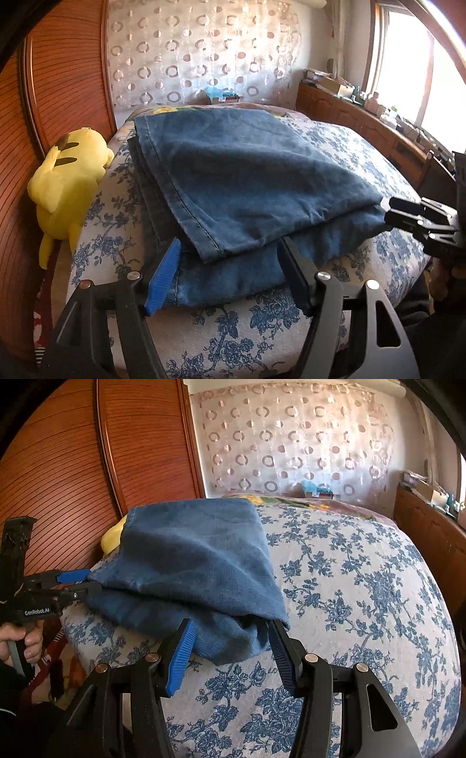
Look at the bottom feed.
| camera range to the pants at pixel (198, 569) | 19.1 centimetres |
| pixel (158, 670) vs pixel (224, 570) nearer | pixel (158, 670) |
| pixel (265, 558) camera range | 22.7 centimetres |
| pixel (299, 476) distance from viewpoint | 167.6 centimetres |
| pixel (184, 509) distance from viewpoint | 32.3 centimetres |
| pixel (112, 689) observed depth | 5.6 centimetres |
| depth reading for pixel (225, 536) | 26.3 centimetres |
